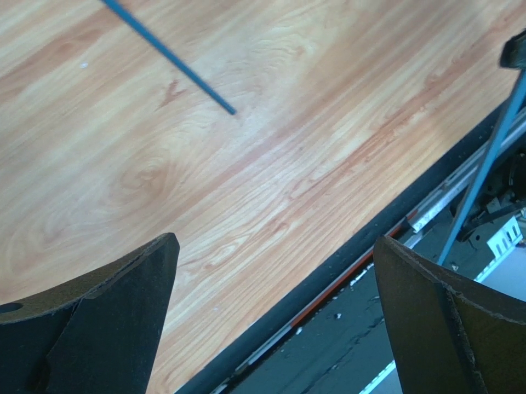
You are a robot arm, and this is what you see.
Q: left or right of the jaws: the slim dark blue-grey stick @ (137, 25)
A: left
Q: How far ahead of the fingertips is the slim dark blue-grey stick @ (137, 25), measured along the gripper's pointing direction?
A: 6.8 inches
